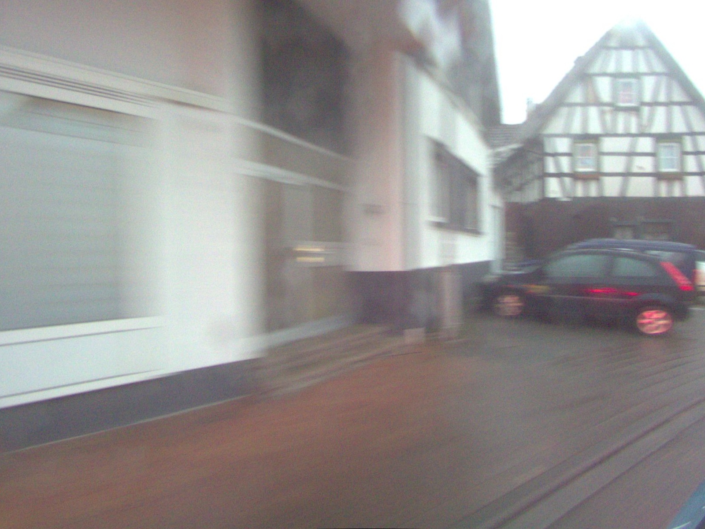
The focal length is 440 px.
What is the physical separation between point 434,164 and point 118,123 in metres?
5.82

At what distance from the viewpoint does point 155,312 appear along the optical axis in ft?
12.6

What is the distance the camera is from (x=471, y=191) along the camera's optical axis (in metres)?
11.3

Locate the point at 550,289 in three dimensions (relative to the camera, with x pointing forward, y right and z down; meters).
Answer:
(8.29, 3.81, 0.47)

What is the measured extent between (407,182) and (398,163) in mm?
353

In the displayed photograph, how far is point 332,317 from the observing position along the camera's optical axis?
619cm

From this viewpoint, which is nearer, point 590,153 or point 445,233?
point 445,233

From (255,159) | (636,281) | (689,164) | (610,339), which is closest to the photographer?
(255,159)

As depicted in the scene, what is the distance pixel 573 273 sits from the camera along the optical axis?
8132 millimetres

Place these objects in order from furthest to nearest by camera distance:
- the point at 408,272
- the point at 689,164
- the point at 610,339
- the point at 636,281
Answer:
1. the point at 689,164
2. the point at 636,281
3. the point at 610,339
4. the point at 408,272

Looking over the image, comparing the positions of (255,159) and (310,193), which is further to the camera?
(310,193)

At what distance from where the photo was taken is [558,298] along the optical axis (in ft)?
26.9

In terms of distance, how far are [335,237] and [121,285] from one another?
345cm

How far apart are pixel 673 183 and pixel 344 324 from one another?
16711mm

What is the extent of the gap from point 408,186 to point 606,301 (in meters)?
4.40

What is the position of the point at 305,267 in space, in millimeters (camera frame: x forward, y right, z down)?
(5688, -606, 34)

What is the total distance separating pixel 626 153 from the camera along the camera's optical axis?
16.8 metres

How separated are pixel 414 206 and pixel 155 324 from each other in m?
3.93

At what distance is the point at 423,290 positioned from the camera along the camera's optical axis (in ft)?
23.2

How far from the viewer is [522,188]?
20.1m

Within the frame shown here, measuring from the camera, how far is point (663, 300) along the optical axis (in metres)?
7.58

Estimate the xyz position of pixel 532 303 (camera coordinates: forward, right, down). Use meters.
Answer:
(8.45, 3.55, 0.73)
